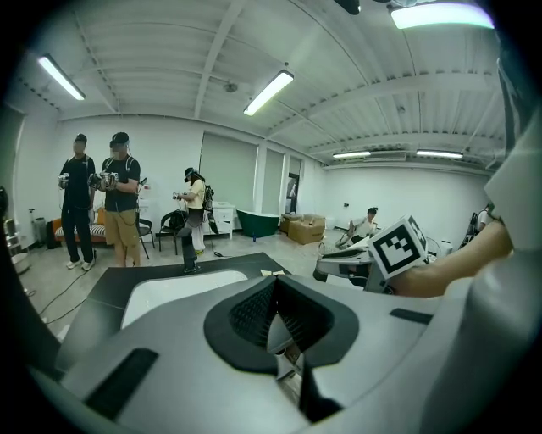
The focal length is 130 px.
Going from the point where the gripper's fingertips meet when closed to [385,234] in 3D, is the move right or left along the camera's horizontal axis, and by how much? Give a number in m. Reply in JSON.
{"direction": "right", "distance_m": 0.148}

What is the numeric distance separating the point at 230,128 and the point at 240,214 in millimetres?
2262

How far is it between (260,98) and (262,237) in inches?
113.03

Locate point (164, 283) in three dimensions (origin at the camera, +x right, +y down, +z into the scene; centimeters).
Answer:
(-42.0, 26.4, 37.2)

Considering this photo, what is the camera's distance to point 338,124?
238.5cm

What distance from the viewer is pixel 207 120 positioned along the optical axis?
2.28 m

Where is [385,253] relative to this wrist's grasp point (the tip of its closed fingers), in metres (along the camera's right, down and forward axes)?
(0.147, -0.001, 0.030)

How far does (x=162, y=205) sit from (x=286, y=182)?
3.59 m

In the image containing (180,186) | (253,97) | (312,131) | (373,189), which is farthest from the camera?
(373,189)

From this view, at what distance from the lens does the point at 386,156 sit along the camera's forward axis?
297.4 centimetres

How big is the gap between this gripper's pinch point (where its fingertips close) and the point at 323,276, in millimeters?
1784

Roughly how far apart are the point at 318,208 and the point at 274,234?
2780mm

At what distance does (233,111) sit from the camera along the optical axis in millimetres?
2279

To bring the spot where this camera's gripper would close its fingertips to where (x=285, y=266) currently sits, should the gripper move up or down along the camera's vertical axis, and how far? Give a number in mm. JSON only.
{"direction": "down", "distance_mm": 770}

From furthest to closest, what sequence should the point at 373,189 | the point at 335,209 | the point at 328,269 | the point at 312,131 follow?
the point at 335,209 > the point at 373,189 > the point at 312,131 > the point at 328,269

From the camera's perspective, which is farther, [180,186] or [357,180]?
[357,180]

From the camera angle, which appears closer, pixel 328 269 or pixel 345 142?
pixel 328 269

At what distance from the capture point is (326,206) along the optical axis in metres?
5.38

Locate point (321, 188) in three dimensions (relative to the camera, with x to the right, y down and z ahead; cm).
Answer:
(207.2, -115.9, 527.8)

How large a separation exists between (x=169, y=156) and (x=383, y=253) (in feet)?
11.13

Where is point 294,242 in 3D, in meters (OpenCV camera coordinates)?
(0.524, 0.669, 3.148)

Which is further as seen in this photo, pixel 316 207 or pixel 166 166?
pixel 316 207

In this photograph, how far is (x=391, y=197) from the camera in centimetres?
335.2

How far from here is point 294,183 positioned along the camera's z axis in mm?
4682

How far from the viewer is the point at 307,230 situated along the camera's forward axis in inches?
117.22

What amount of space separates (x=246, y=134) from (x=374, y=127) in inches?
125.74

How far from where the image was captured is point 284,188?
4257 mm
